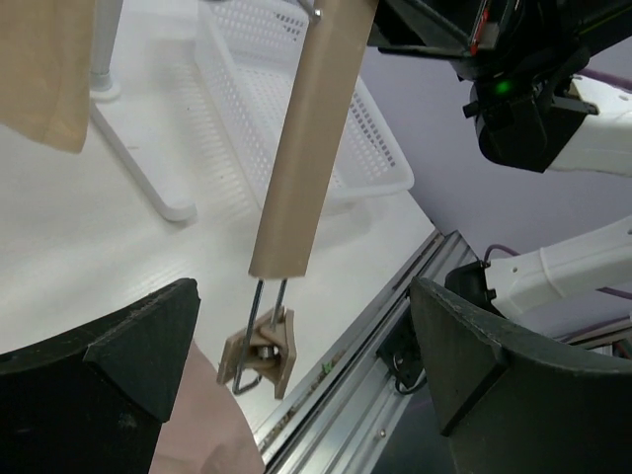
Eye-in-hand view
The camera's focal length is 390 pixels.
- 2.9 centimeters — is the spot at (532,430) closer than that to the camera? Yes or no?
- no
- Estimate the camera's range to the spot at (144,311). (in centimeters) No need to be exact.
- 11 centimeters from the camera.
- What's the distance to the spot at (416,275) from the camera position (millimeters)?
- That's 669 millimeters.
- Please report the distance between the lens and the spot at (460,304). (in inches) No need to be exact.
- I'd estimate 4 inches.
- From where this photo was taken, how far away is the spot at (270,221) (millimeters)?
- It's roughly 141 millimeters from the lens.
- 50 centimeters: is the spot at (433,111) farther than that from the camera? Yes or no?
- yes
